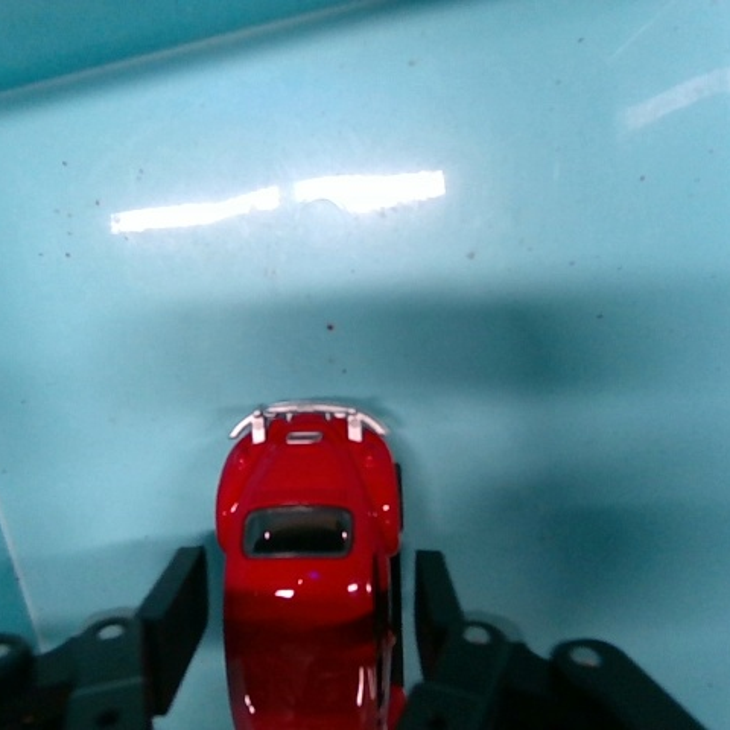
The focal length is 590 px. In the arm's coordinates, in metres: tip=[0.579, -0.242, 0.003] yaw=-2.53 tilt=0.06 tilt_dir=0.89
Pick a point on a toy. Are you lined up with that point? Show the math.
Toy: at (309, 502)
Going straight down, the gripper lands at: (313, 581)
Error right in the picture ~ 0.003 m
Error up in the picture ~ 0.034 m
Picture right, in the arm's axes = (cos(yaw), sin(yaw)) = (cos(-2.53), sin(-2.53)) = (-0.819, -0.574)
Picture up, in the arm's axes = (-sin(yaw), cos(yaw)) = (0.574, -0.819)
Move = error right * picture right + error up * picture up = 0.003 * (-0.819, -0.574) + 0.034 * (0.574, -0.819) = (0.017, -0.030) m
Goal = tip + move = (0.579, -0.242) + (0.017, -0.030) = (0.596, -0.272) m
Distance to move = sqrt(0.017**2 + (-0.030)**2) = 0.034 m
Lined up (within 0.02 m)? 0.034 >= 0.02, so no
